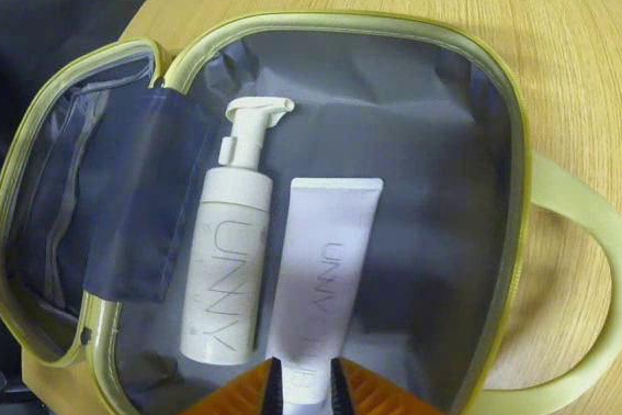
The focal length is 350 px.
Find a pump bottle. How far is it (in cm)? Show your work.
Pixel: (226, 258)
Edge pixels: (195, 223), (266, 234)
Span in the image = √((266 − 195)² + (234 − 223)²) = 72 px
Actual span ≈ 4.3 cm
Depth = focal length × actual span / span in the image = 350 × 4.3 / 72 = 20.9 cm
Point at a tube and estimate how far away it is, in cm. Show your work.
Pixel: (321, 280)
Edge pixels: (274, 291), (351, 310)
Span in the image = √((351 − 274)² + (310 − 291)²) = 79 px
Actual span ≈ 4.6 cm
Depth = focal length × actual span / span in the image = 350 × 4.6 / 79 = 20.4 cm
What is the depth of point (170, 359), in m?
0.223
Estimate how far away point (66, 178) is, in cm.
28.4
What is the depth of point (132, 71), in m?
0.269
